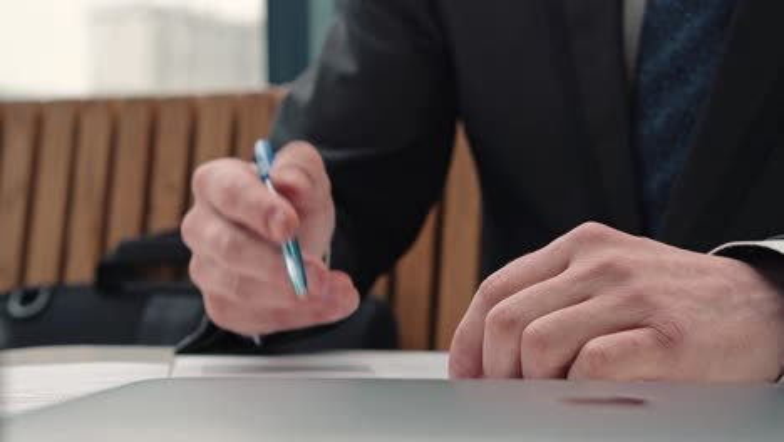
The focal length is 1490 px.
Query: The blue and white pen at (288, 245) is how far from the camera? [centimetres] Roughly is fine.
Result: 106 centimetres
